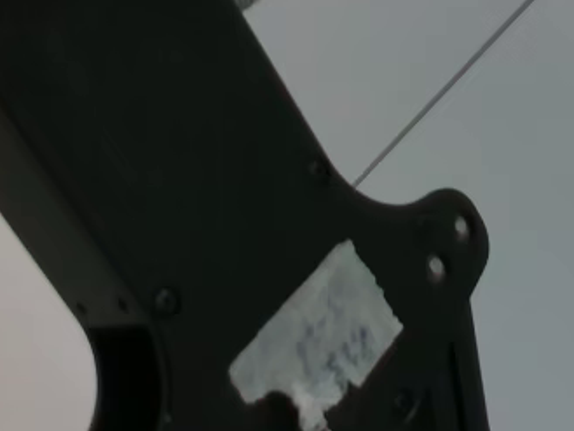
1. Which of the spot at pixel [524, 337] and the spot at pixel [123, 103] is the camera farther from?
The spot at pixel [524, 337].
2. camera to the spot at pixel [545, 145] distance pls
Around 19.0 inches.
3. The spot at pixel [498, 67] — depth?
Around 20.1 inches.
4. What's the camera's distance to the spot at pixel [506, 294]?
Around 18.4 inches.
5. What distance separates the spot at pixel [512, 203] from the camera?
Around 18.9 inches.
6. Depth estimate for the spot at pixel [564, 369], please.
Around 17.3 inches.
